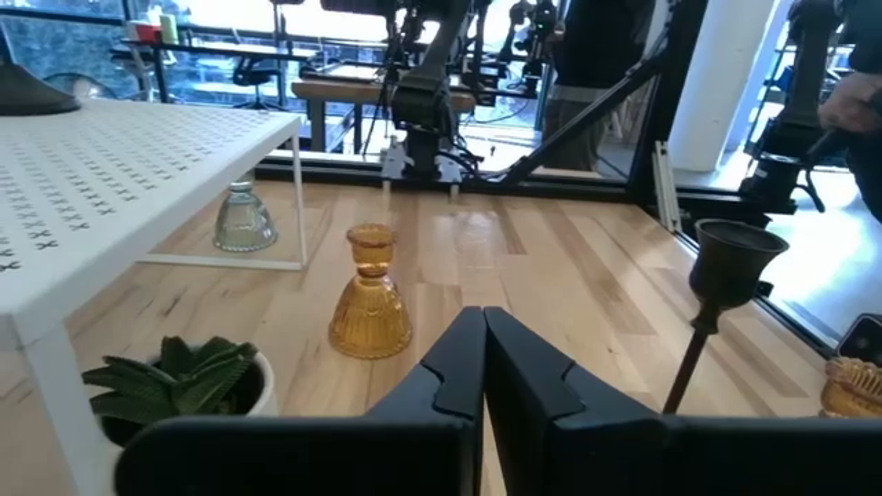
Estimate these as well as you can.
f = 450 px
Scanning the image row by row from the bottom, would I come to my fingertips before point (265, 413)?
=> No.
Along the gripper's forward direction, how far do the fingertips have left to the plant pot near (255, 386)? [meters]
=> 0.090 m.
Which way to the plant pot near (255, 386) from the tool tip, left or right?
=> Left for the plant pot near (255, 386).
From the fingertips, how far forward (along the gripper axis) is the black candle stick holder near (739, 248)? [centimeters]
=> About 6.7 cm, forward only.
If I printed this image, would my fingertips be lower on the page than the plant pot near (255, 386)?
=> No.
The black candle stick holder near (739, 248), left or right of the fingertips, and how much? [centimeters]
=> Best guess: 10.5 cm right.
